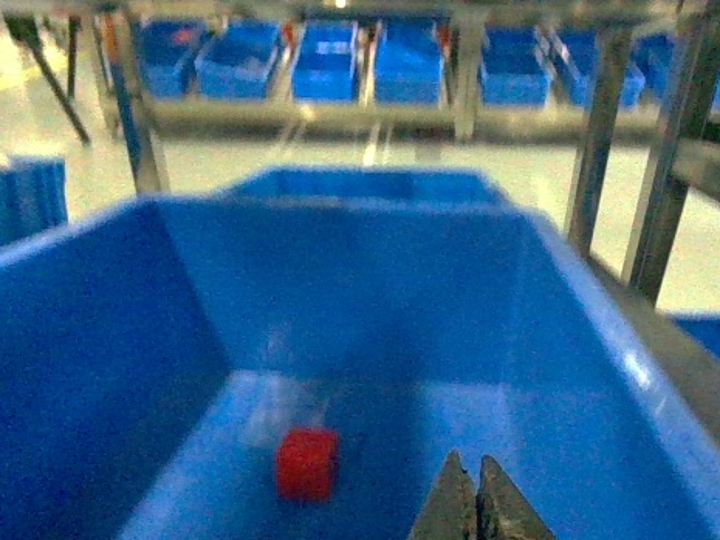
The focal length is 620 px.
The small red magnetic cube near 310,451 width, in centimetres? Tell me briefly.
To fit around the small red magnetic cube near 310,451, the fingers should spread 4 cm.
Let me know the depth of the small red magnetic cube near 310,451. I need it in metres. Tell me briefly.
The distance from the camera to the small red magnetic cube near 310,451 is 0.43 m.
